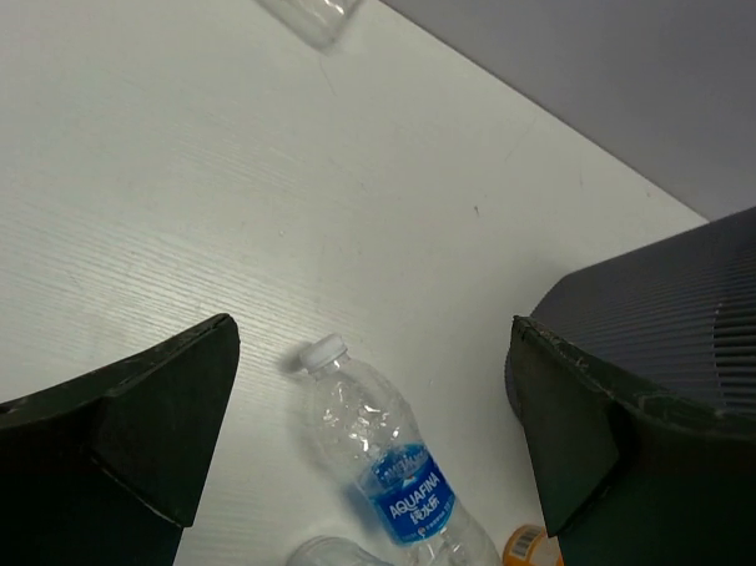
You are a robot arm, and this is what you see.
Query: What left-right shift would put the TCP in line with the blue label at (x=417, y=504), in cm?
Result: I'd say 2.4 centimeters to the right.
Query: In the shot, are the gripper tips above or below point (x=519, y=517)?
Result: In the shot, the gripper tips are above point (x=519, y=517).
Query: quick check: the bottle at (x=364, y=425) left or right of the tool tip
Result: Left, I think.
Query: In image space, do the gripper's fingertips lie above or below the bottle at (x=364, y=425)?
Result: The gripper's fingertips appear above the bottle at (x=364, y=425) in the frame.
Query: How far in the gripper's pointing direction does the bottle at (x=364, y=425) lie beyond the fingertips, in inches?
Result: Looks like 1.8 inches.
